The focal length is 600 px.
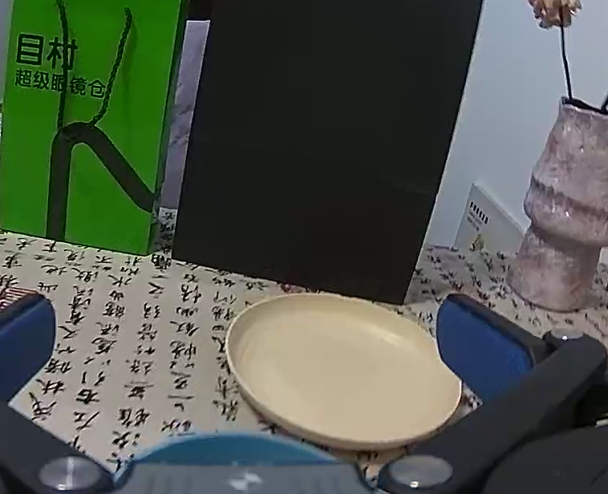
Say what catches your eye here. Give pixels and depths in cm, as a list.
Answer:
- green bag (91,107): 57.0 cm
- cream plate (343,368): 53.9 cm
- black paper bag (323,131): 58.8 cm
- blue bowl (227,446): 33.7 cm
- patterned tablecloth (107,324): 51.7 cm

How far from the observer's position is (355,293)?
659mm

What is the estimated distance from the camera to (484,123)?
1.77 metres

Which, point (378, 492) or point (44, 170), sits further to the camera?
point (44, 170)

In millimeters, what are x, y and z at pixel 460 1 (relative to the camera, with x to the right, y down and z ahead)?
(156, -231, 531)

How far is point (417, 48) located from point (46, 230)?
0.44 m

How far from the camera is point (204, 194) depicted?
618 millimetres

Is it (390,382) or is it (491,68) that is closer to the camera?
(390,382)

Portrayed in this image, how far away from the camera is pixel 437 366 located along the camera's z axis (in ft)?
1.77

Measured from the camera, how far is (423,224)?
623mm

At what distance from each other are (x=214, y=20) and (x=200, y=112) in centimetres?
9.4

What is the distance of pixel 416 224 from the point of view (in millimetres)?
623

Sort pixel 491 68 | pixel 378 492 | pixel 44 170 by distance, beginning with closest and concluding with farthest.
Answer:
pixel 378 492, pixel 44 170, pixel 491 68

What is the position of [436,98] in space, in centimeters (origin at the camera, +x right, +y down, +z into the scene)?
(13.3, -14.3, 57.0)

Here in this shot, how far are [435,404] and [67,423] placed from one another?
299 millimetres

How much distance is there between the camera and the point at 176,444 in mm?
321

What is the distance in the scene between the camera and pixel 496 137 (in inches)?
66.68

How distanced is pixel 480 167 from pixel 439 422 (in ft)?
4.66
